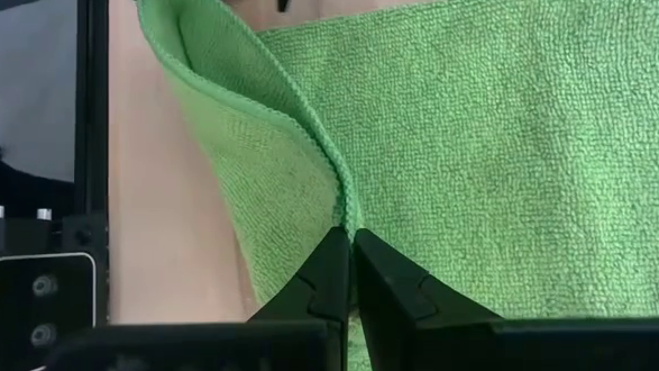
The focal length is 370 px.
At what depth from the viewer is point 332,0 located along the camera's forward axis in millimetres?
166

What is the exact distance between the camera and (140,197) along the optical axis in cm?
17.4

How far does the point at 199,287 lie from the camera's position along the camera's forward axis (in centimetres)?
16.1

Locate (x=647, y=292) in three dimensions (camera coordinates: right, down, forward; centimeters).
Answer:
(10.9, 3.7, 12.5)

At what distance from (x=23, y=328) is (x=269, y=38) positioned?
0.15m

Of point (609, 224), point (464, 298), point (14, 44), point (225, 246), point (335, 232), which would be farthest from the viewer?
point (14, 44)

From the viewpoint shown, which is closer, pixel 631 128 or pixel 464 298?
pixel 464 298

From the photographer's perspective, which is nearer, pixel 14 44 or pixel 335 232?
pixel 335 232

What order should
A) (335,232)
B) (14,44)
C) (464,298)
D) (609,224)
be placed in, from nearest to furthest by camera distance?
(464,298), (335,232), (609,224), (14,44)

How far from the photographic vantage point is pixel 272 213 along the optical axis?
0.14 metres

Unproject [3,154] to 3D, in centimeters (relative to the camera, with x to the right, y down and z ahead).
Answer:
(-17.9, -1.7, 19.6)

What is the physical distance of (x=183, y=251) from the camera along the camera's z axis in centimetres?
16.5

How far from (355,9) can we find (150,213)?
133mm

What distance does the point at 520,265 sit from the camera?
5.32 inches

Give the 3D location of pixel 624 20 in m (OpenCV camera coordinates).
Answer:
(0.112, -0.062, 0.138)

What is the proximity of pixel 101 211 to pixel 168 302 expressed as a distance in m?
0.06

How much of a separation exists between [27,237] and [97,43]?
0.11 metres

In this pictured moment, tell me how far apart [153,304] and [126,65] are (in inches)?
4.75

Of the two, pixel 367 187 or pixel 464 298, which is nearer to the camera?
pixel 464 298

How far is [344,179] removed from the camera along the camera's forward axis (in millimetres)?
123

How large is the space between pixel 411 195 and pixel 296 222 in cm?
4.7

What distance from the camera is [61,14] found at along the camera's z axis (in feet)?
0.66

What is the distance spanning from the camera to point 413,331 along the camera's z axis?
0.06 m
